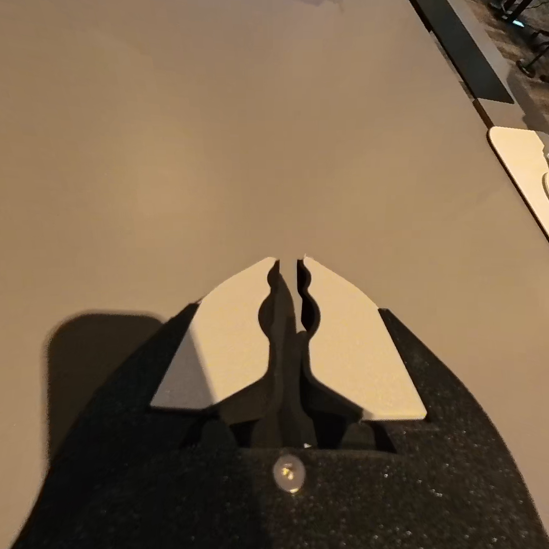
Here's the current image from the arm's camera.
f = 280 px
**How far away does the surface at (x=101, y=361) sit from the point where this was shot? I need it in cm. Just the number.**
12.9

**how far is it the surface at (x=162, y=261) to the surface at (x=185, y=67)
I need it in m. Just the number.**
0.159

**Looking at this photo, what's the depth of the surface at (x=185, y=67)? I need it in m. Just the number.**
0.214

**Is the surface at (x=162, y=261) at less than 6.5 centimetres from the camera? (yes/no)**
No.

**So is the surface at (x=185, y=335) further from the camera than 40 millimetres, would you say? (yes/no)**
Yes.

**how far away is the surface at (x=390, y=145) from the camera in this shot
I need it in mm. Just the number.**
260

